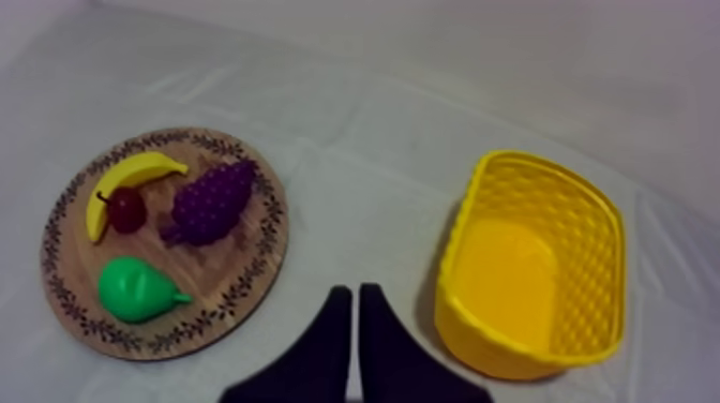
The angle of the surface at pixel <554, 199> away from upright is 7 degrees.
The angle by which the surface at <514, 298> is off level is 1 degree.
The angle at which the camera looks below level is 54 degrees.
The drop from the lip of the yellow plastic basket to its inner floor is 4.2 in.
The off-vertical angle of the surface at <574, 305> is 18 degrees.
